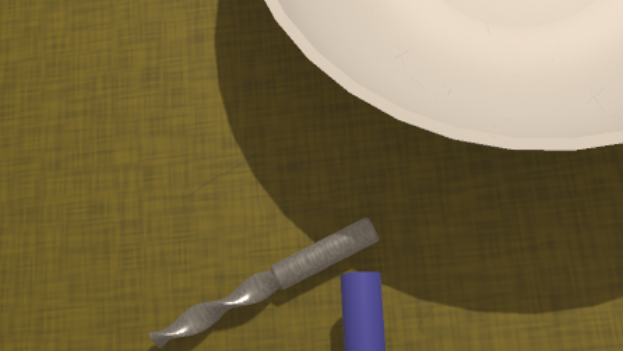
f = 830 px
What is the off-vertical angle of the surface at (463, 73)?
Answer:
62°.
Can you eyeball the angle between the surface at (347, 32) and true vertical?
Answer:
47°.
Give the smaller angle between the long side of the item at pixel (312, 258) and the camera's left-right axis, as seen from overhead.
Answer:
26°.
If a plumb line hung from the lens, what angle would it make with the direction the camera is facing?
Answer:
16°.
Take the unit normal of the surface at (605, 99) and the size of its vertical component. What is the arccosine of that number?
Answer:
40°.
